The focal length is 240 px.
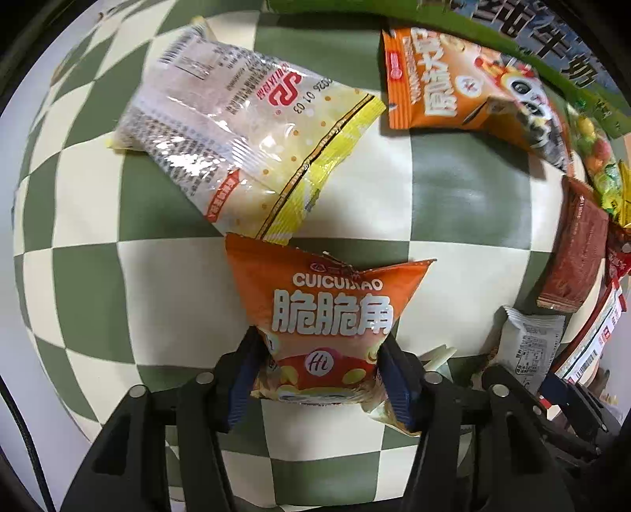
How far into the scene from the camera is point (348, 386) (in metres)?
0.096

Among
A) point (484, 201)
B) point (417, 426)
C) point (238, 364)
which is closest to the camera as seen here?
point (417, 426)

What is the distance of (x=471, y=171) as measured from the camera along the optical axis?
0.103 metres

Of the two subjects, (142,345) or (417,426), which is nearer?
(417,426)

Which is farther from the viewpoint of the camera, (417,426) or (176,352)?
(176,352)

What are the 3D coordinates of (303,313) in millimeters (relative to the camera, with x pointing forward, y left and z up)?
(87, 5, -18)

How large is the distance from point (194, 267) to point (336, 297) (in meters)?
0.075

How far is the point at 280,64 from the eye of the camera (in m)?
0.087

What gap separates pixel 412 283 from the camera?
97mm

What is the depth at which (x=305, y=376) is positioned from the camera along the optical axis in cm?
9.3

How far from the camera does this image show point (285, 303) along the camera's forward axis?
8.7 centimetres

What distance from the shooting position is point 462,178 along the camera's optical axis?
0.341ft

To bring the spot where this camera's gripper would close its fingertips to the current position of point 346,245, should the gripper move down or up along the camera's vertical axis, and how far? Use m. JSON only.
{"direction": "up", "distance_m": 0.044}

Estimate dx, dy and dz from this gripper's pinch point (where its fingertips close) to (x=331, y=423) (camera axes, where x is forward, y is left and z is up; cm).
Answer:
(0.3, -1.0, -7.0)

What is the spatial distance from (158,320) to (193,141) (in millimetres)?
100

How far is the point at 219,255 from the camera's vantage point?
113 mm

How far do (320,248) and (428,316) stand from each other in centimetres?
7.0

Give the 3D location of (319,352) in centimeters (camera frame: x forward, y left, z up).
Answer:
(9.0, -0.1, -3.4)

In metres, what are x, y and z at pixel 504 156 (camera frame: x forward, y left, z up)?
(0.100, -0.109, 0.063)

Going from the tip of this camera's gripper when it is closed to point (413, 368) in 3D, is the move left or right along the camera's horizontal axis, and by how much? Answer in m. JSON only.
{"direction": "right", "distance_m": 0.037}

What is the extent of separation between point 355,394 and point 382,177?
10.1cm

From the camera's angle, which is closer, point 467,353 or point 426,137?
point 426,137

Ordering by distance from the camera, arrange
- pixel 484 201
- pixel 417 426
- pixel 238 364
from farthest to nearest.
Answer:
pixel 484 201 > pixel 238 364 > pixel 417 426

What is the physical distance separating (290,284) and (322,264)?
0.048ft

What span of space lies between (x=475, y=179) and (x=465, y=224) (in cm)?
2.6

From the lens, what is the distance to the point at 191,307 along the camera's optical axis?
0.117 meters

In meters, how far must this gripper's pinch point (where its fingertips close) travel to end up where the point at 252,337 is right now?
0.043
